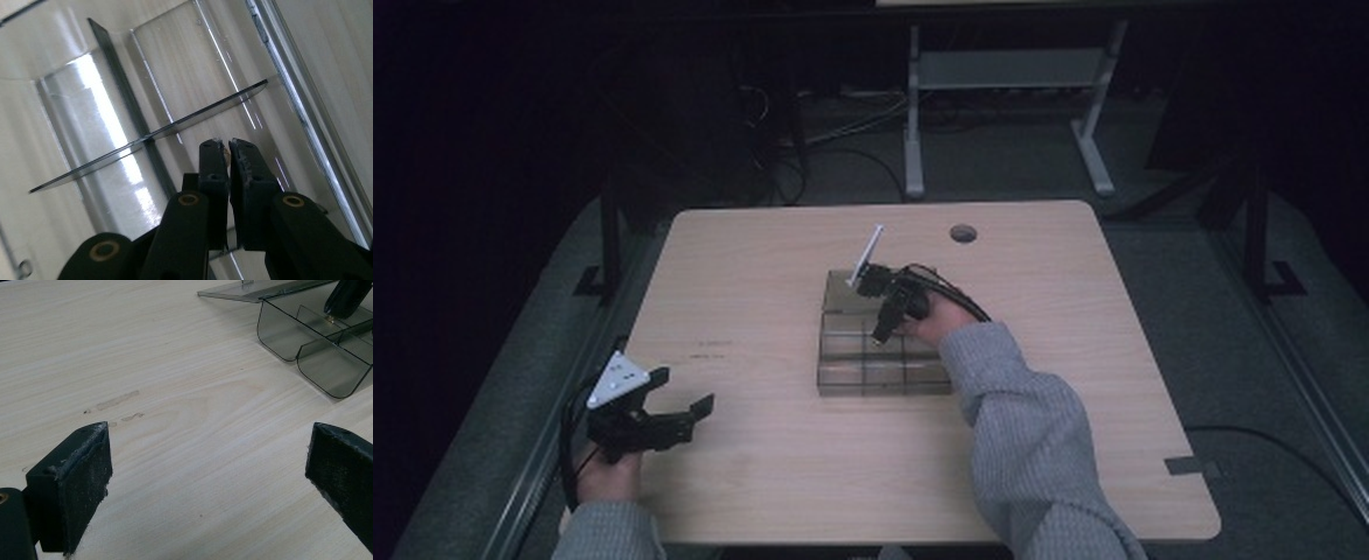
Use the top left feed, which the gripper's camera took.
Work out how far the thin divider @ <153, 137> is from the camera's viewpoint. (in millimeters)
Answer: 127 millimeters
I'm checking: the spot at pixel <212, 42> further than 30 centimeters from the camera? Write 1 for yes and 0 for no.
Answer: 0
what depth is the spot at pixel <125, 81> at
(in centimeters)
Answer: 13.9 centimeters
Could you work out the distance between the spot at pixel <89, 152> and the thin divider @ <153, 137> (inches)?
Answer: 1.7 inches
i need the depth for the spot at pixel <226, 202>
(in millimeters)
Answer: 74 millimeters
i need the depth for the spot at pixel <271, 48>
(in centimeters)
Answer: 9.0 centimeters
